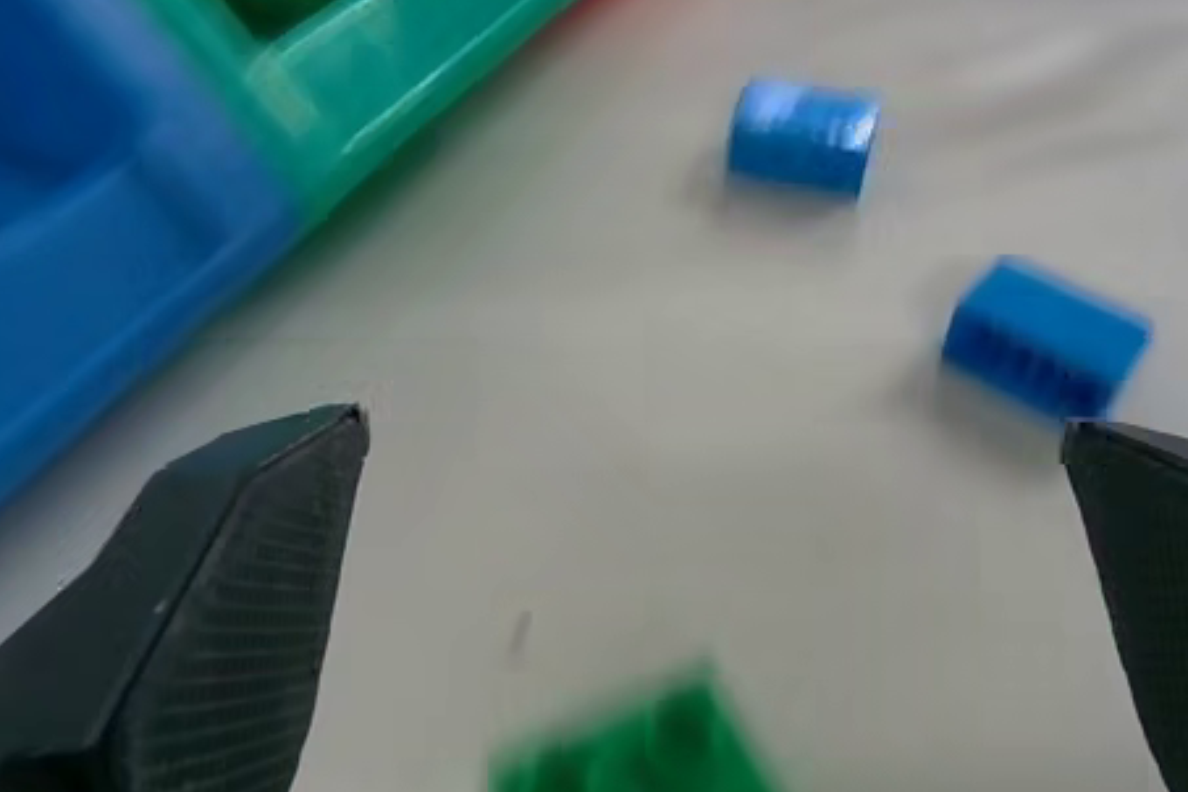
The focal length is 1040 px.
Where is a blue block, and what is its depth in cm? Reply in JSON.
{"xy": [1031, 334], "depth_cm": 18.5}
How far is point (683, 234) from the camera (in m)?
0.218
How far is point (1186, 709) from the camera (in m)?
0.080
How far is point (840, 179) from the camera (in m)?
0.231
